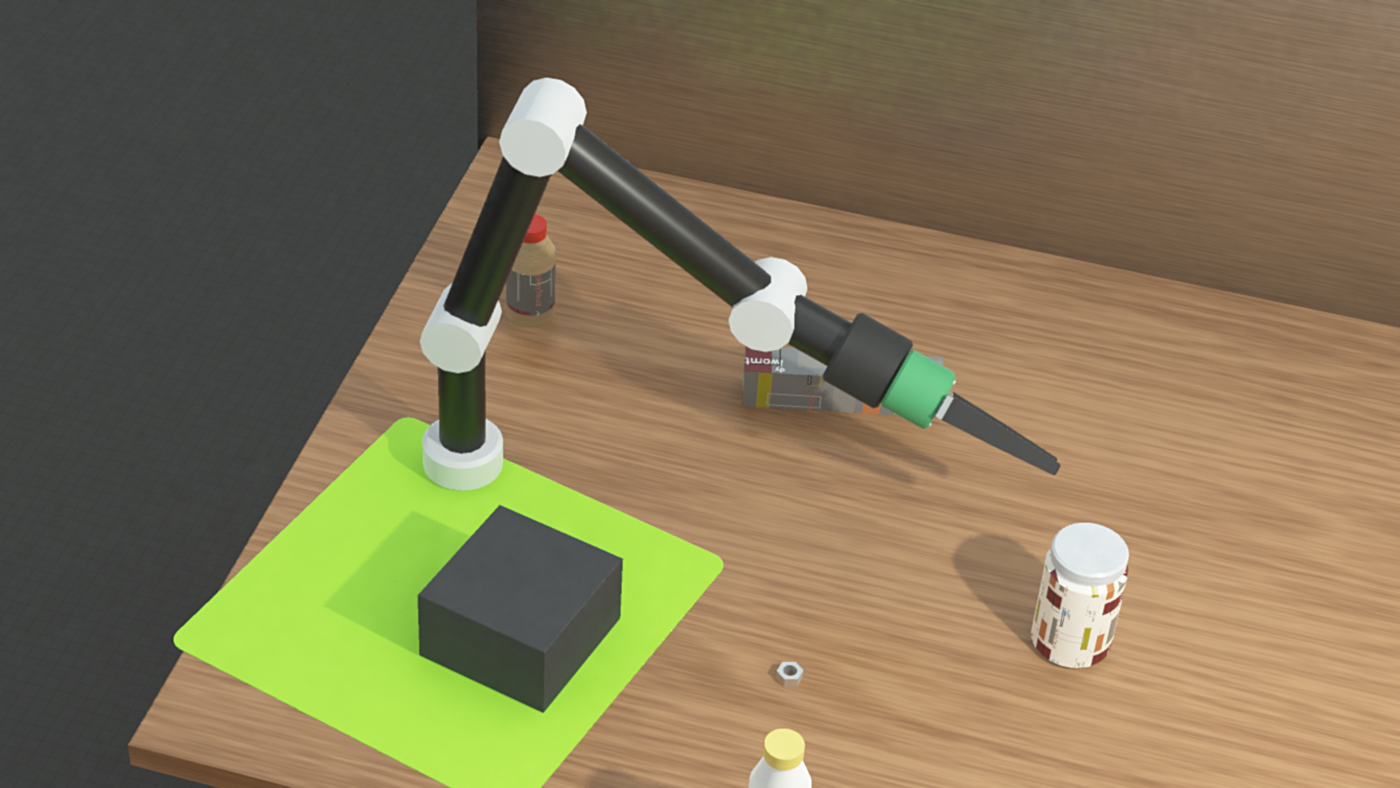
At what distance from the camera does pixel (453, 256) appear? 2.56 meters
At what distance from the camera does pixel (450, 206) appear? 2.62 meters
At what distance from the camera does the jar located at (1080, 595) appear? 2.12 meters
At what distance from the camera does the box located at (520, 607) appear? 2.10 meters
